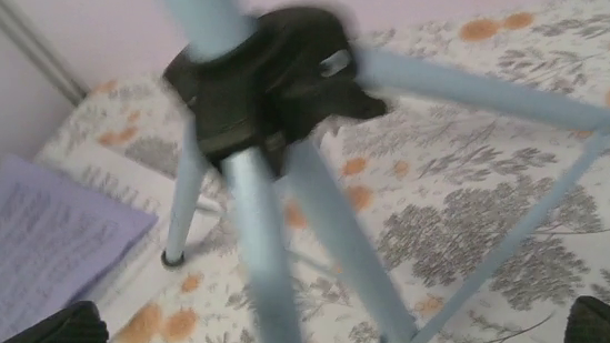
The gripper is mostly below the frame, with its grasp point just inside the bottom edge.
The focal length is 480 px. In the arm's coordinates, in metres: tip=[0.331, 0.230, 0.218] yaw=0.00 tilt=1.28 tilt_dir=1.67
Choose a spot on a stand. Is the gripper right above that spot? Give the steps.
Stand: at (268, 73)
Spot straight below the gripper: below the picture
Gap right in the picture ≈ -0.010 m
Gap up in the picture ≈ 0.062 m
Picture right, in the arm's axes = (cos(yaw), sin(yaw)) = (cos(0.00), sin(0.00)) = (1.000, 0.000)
Picture up, in the arm's axes = (-sin(yaw), cos(yaw)) = (0.000, 1.000)
Move = gap right * picture right + gap up * picture up = -0.010 * (1.000, 0.000) + 0.062 * (0.000, 1.000) = (-0.010, 0.062) m
New position = tip + move = (0.331, 0.230) + (-0.010, 0.062) = (0.321, 0.292) m
Distance to move = sqrt((-0.010)^2 + 0.062^2) = 0.063 m
Lined up (within 0.02 m)? 0.063 >= 0.02, so no
